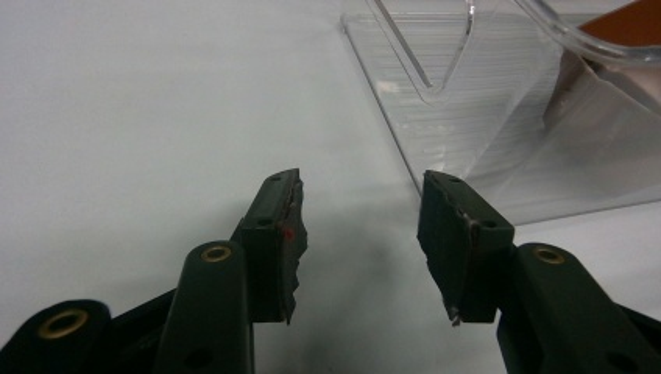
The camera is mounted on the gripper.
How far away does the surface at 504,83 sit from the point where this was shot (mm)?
Estimated at 184mm.
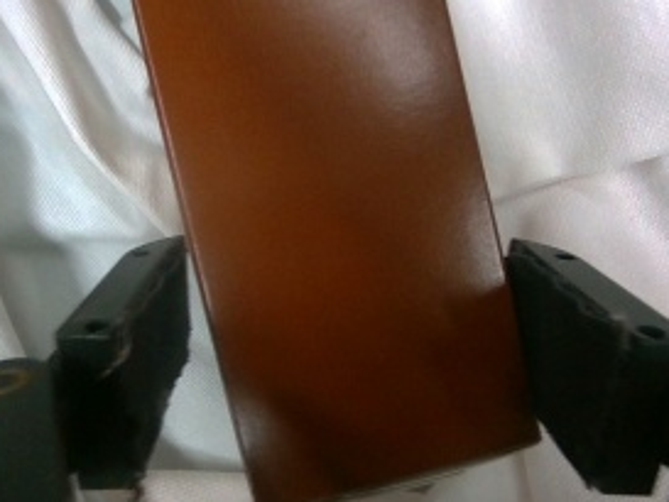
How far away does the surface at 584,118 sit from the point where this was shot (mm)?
Estimated at 137mm.
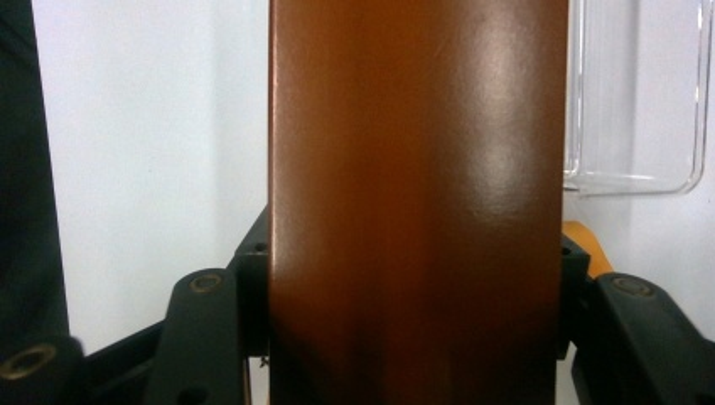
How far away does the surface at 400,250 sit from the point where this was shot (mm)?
Estimated at 69mm.
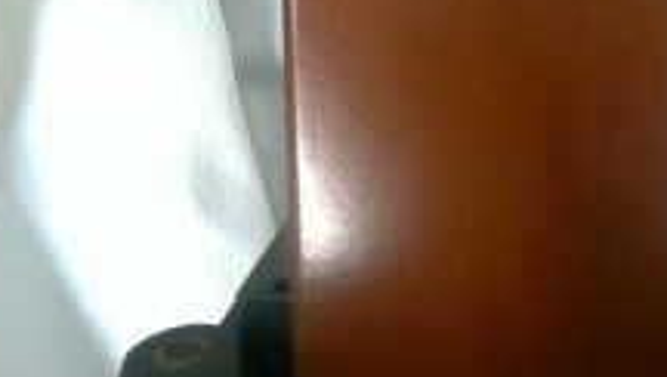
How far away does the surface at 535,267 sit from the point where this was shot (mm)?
Estimated at 66mm.
